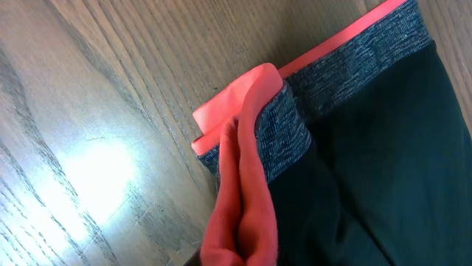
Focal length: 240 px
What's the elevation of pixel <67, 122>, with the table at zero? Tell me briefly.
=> It's 0 mm up.
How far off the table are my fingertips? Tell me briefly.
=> I'd estimate 82 mm.
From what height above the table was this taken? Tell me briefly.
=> The camera is at 172 mm.
